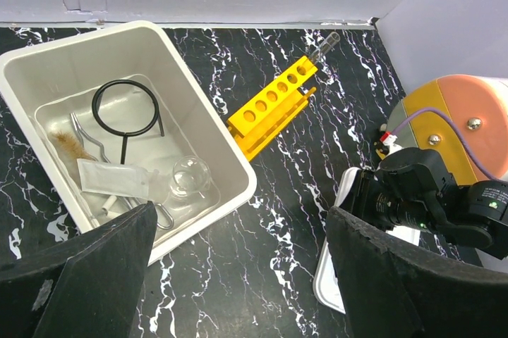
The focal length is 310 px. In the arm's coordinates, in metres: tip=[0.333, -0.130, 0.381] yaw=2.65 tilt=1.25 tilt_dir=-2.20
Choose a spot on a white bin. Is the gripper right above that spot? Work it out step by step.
White bin: pixel (50, 74)
Where the gripper would land: (168, 248)
Gap right in the picture ~ -0.163 m
Gap up in the picture ~ 0.218 m
Picture right, in the arm's axes = (cos(yaw), sin(yaw)) = (cos(2.65), sin(2.65)) = (-0.882, 0.472)
Picture up, in the arm's axes = (-sin(yaw), cos(yaw)) = (-0.472, -0.882)
Move = gap right * picture right + gap up * picture up = -0.163 * (-0.882, 0.472) + 0.218 * (-0.472, -0.882) = (0.041, -0.269) m
New position = tip + move = (0.333, -0.130) + (0.041, -0.269) = (0.374, -0.399) m
Length of the move = sqrt(0.041**2 + (-0.269)**2) = 0.272 m
Lined up (within 0.02 m)? 0.272 >= 0.02, so no
